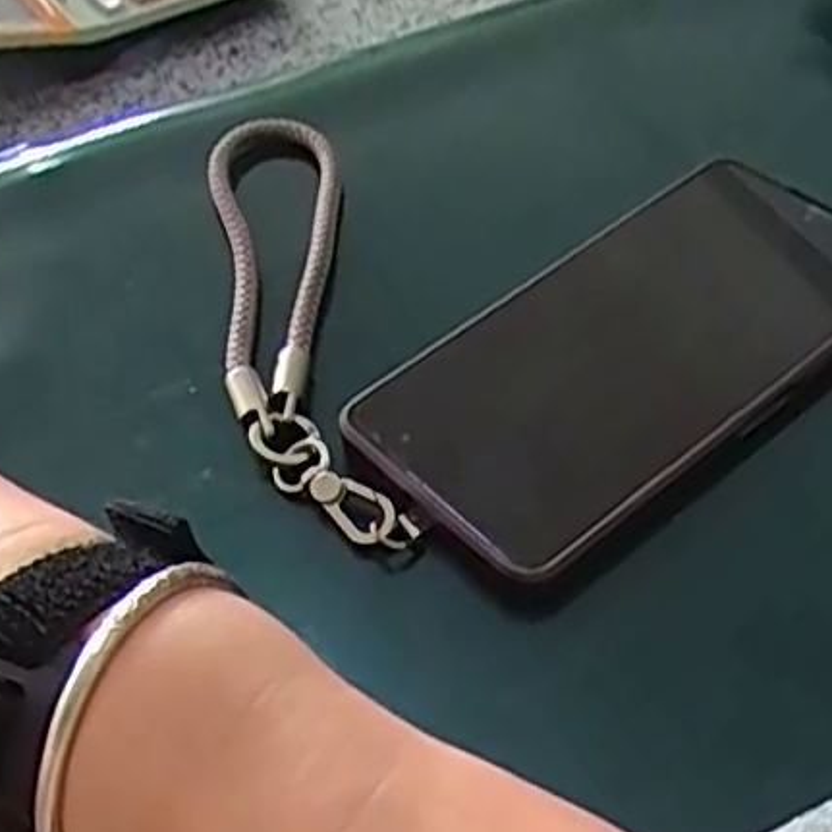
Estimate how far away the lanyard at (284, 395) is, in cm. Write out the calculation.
Edges: (259, 118), (361, 549)
Actual size ≈ 13.9 cm
Size in the image = √((361 - 259)² + (549 - 118)²) = 443 px
Focal length ≈ 1100 px
Depth = focal length × actual size / size in the image = 1100 × 13.9 / 443 = 34.5 cm
